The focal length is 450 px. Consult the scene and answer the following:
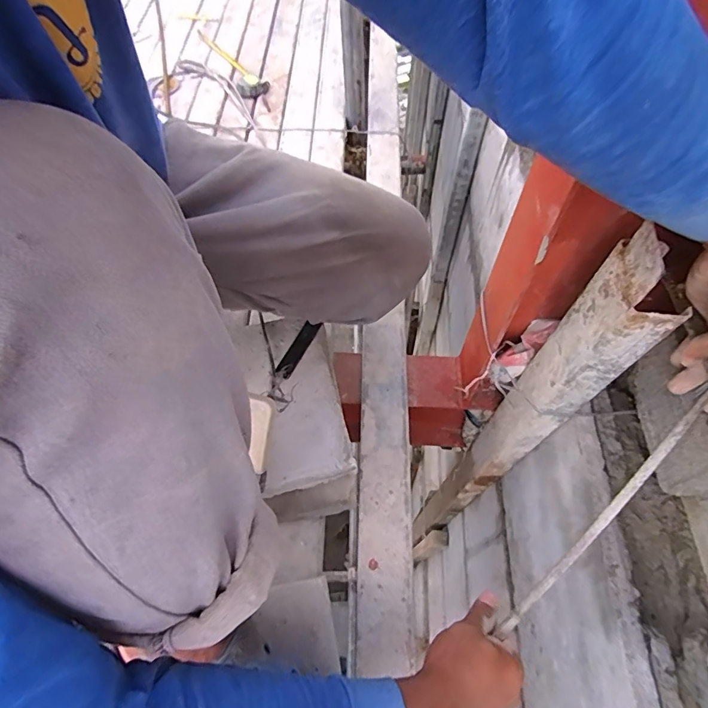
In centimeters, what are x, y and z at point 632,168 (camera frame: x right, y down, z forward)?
(16.9, -11.3, 27.6)

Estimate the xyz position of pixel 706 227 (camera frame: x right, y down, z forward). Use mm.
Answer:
(234, -84, 301)

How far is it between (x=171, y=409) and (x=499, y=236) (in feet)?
2.952

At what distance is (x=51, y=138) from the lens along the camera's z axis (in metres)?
0.161

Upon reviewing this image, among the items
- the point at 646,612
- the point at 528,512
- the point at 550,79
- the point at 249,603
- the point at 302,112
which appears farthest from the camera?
the point at 302,112

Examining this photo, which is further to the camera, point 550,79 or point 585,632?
point 585,632

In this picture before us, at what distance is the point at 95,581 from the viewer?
215 mm

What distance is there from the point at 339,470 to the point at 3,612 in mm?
405

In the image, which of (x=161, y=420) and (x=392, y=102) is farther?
(x=392, y=102)

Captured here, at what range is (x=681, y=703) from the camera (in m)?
0.421

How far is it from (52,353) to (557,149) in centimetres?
28.8

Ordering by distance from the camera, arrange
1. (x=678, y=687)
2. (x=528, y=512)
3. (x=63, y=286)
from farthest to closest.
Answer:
(x=528, y=512) > (x=678, y=687) > (x=63, y=286)

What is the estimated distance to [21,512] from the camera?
7.12 inches

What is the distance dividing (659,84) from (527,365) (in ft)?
1.353

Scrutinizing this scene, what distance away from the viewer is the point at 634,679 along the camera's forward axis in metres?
0.426

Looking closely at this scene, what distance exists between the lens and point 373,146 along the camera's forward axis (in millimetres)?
1098

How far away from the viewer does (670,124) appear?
0.250 meters

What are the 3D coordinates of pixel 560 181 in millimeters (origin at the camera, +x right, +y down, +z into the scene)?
(184, -154, 405)

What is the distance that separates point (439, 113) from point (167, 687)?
2096 millimetres

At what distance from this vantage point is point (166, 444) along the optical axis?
7.36 inches

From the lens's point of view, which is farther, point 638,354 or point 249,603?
point 638,354

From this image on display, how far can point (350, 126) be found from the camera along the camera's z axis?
115.3cm

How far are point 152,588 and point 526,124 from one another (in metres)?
0.330
